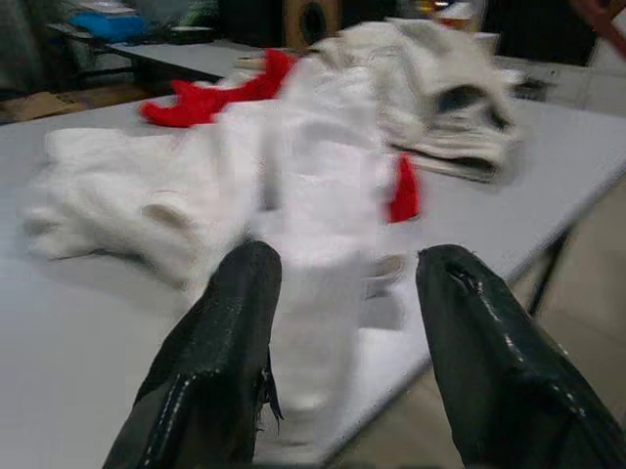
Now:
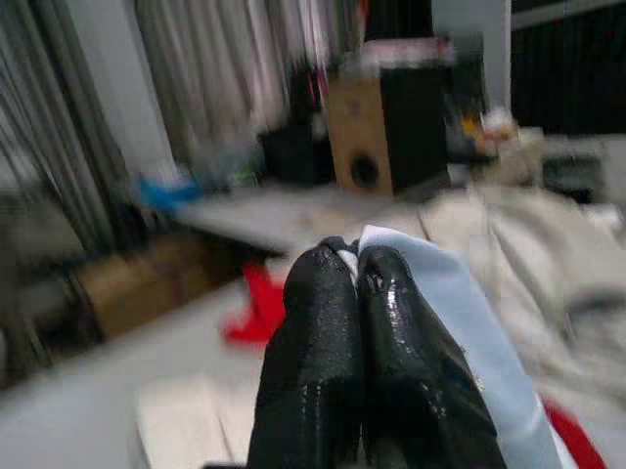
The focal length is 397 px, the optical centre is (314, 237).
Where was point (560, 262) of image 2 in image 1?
[442, 65]
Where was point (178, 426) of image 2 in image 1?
[74, 145]
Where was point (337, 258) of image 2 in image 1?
on the gripper
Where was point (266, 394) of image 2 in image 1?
on the gripper
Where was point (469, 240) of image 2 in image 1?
[374, 51]
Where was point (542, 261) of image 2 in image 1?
[429, 67]
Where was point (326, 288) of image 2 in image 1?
on the gripper
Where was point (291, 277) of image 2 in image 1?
on the gripper
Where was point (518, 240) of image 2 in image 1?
[416, 53]
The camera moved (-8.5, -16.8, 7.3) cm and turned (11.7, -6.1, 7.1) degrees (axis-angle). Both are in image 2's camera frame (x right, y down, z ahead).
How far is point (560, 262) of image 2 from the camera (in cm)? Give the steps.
In image 1: (442, 65)
Lens distortion: small
Without the rotation = (442, 65) rotated by (-11.7, 6.1, -7.1) degrees = (463, 134)
Parallax in y = 134 − 262 = -128 px
Pixels from centre = 134 − 237 = -103 px
Depth = (focal length × move down − pixels from centre × move ahead) ÷ parallax = (397 × (-16.8) − (-103) × 7.3) ÷ (-128) = (-6669.6 − (-751.9)) ÷ (-128) = -5917.7 ÷ (-128) = 46.2 cm
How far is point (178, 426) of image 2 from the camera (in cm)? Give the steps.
In image 1: (74, 145)
Lens distortion: small
Without the rotation = (74, 145) rotated by (-11.7, 6.1, -7.1) degrees = (128, 256)
Parallax in y = 256 − 426 = -170 px
Pixels from centre = 256 − 237 = 19 px
Depth = (focal length × move down − pixels from centre × move ahead) ÷ parallax = (397 × (-16.8) − 19 × 7.3) ÷ (-170) = (-6669.6 − 138.7) ÷ (-170) = -6808.3 ÷ (-170) = 40.0 cm
